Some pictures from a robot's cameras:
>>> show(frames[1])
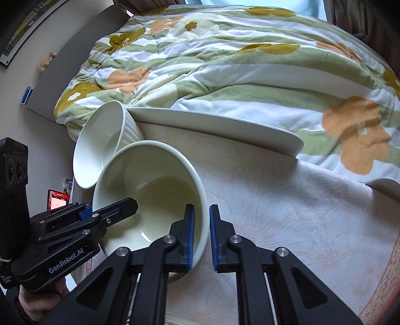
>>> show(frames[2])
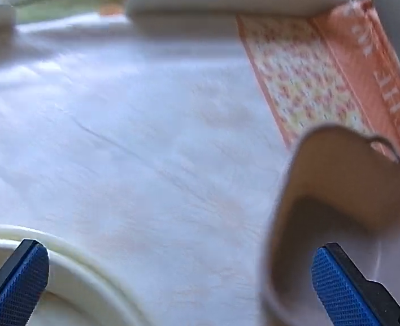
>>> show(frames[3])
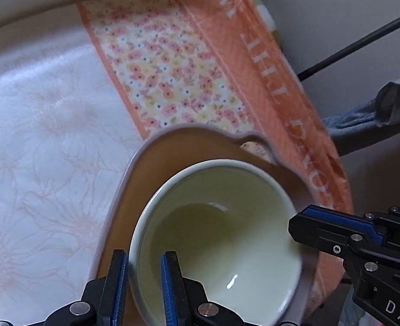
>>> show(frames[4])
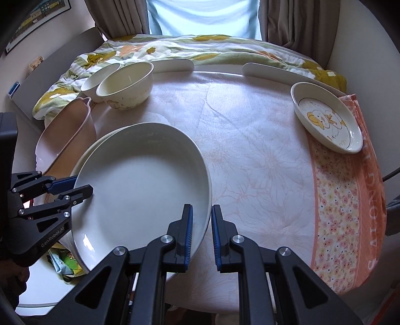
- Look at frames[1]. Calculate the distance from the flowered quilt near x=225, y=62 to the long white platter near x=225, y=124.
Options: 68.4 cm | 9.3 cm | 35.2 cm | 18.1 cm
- 35.2 cm
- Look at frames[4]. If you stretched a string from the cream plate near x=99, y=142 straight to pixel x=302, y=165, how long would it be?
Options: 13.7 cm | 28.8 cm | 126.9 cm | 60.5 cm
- 28.8 cm
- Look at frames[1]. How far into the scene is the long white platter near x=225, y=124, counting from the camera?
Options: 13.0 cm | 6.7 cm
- 13.0 cm
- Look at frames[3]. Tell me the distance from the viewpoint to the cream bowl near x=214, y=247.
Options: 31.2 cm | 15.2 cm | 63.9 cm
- 15.2 cm
